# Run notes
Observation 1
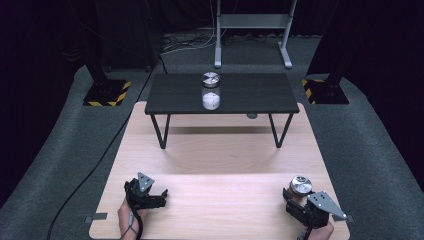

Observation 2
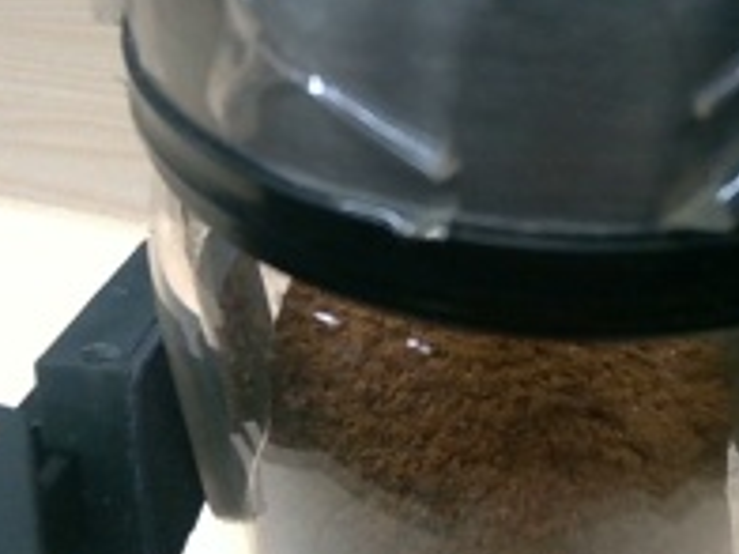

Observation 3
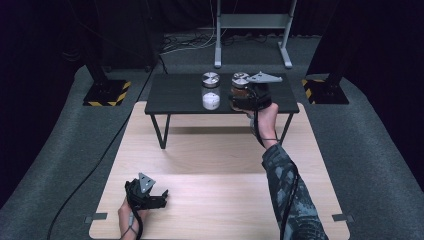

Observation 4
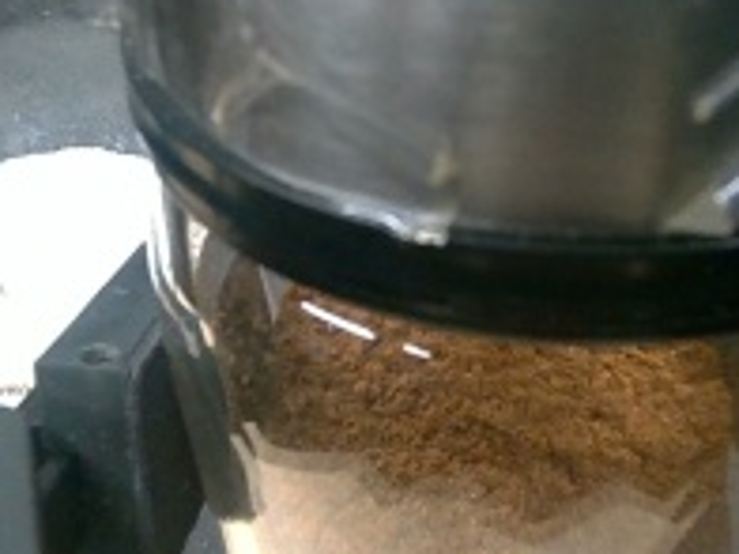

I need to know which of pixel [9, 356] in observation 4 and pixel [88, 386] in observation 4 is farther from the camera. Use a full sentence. Of the pair pixel [9, 356] in observation 4 and pixel [88, 386] in observation 4, the one farther out is pixel [9, 356] in observation 4.
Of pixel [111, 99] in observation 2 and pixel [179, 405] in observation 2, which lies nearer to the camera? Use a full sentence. In the depth comparison of pixel [111, 99] in observation 2 and pixel [179, 405] in observation 2, the closer one is pixel [179, 405] in observation 2.
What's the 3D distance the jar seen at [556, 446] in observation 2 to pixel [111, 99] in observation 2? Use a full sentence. The straight-line distance between the jar seen at [556, 446] in observation 2 and pixel [111, 99] in observation 2 is 284 millimetres.
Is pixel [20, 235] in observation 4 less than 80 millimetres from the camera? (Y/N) N
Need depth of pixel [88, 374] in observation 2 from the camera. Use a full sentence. Pixel [88, 374] in observation 2 appears at a camera distance of 71 millimetres.
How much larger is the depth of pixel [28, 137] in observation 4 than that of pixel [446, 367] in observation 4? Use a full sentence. The additional distance from the camera to pixel [28, 137] in observation 4, beyond pixel [446, 367] in observation 4, is 63 millimetres.
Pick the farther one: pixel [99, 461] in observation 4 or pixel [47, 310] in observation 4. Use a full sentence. Looking at pixel [99, 461] in observation 4 and pixel [47, 310] in observation 4, the one further back is pixel [47, 310] in observation 4.
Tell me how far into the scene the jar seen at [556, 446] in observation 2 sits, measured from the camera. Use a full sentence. The camera sees the jar seen at [556, 446] in observation 2 at a depth of 56 millimetres.
